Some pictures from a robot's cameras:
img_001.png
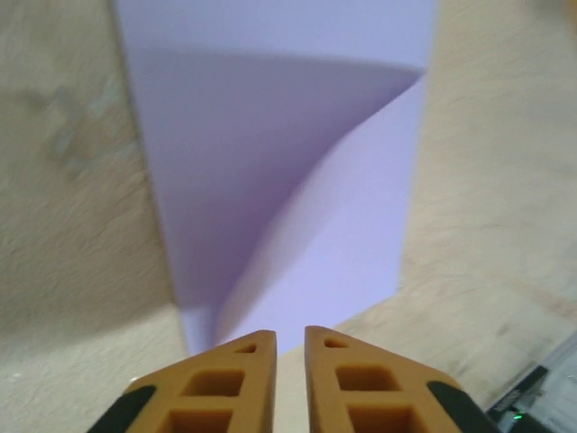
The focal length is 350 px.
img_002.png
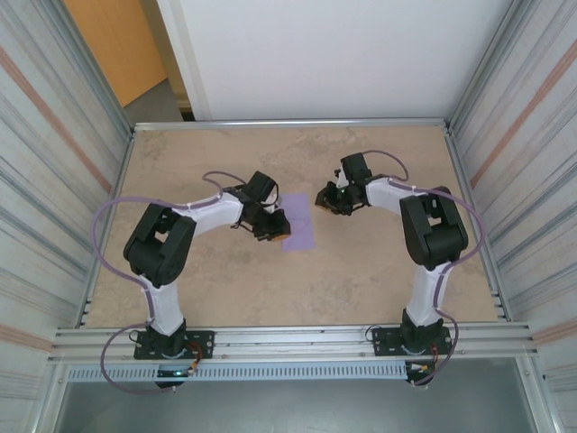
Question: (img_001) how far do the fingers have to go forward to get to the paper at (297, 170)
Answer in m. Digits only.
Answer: 0.033

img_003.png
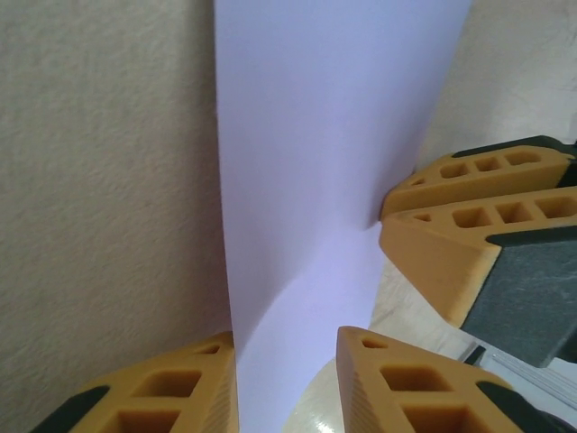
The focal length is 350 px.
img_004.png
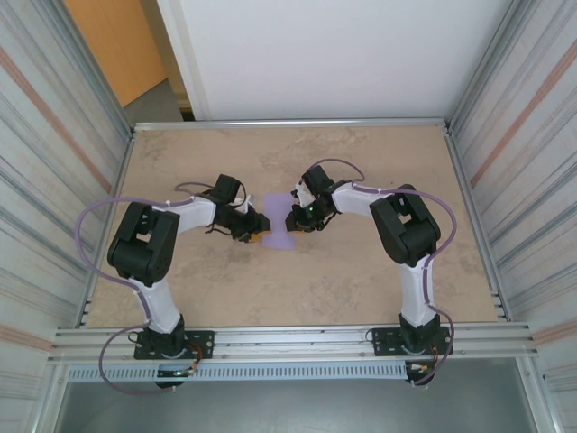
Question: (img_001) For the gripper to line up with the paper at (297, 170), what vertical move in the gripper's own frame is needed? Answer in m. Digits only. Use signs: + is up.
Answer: 0.037

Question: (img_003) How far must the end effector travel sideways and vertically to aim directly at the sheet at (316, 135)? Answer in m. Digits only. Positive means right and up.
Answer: [0.007, 0.049]

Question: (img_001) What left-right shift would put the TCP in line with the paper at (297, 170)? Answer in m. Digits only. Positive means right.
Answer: 0.003

